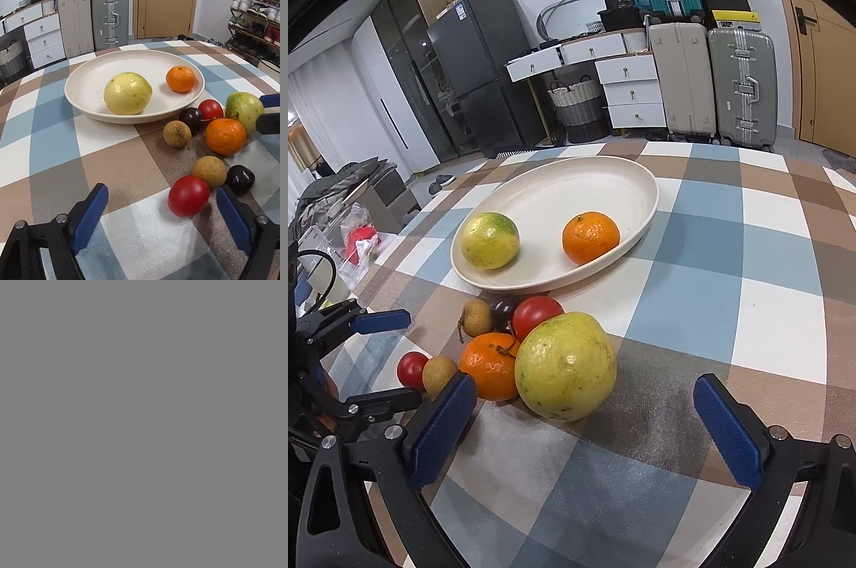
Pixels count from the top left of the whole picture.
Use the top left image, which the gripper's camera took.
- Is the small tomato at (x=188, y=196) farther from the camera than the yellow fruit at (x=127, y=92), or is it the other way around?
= yellow fruit
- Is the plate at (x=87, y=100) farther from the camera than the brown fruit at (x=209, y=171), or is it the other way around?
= plate
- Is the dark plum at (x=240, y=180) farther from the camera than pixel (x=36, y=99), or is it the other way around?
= pixel (x=36, y=99)
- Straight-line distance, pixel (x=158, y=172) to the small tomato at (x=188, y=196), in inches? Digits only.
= 2.2
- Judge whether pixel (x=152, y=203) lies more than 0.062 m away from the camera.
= yes
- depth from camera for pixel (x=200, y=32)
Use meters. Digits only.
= 2.590
